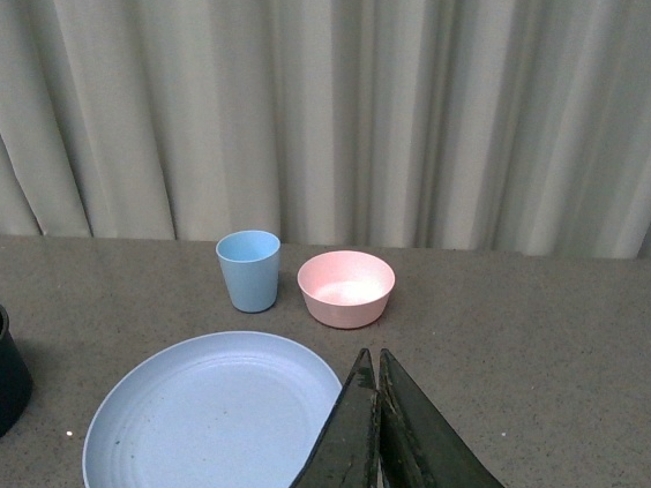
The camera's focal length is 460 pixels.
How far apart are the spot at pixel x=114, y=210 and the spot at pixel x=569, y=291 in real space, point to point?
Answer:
~678 millimeters
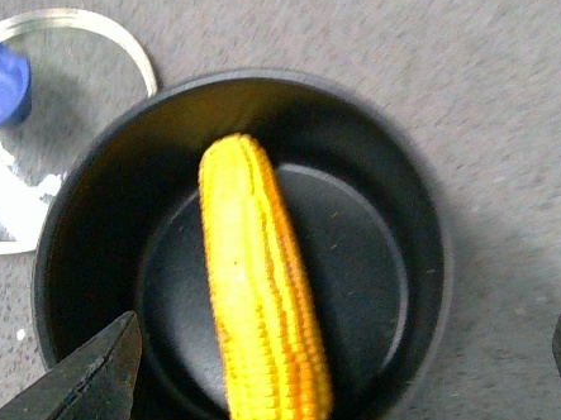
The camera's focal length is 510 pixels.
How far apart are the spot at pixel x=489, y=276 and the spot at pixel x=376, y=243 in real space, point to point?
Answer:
~62 millimeters
